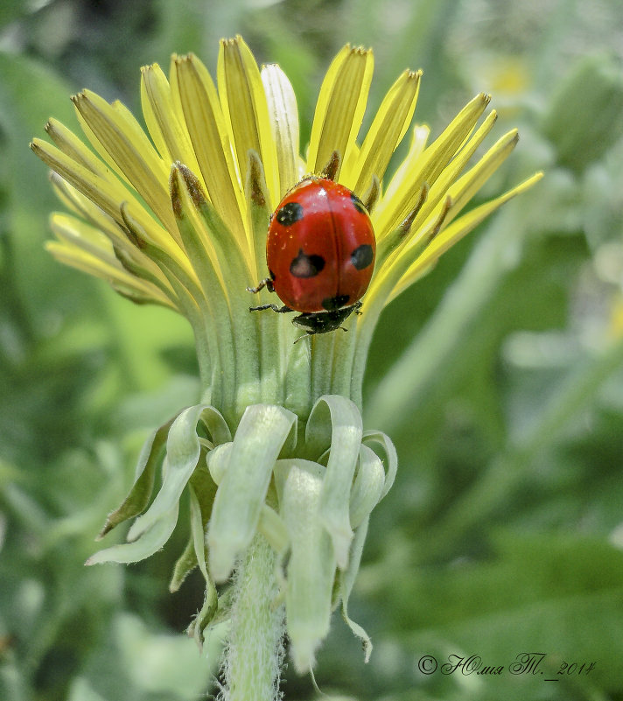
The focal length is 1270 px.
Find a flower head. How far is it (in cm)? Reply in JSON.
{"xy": [207, 269], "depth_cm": 5.7}
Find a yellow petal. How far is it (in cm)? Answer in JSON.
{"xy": [210, 140], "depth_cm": 5.6}
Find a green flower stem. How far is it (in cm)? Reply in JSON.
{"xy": [255, 629], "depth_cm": 5.6}
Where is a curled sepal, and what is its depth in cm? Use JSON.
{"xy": [306, 557], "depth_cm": 5.2}
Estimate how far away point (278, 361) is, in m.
0.058
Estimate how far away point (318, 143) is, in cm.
5.9
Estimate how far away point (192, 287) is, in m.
0.059
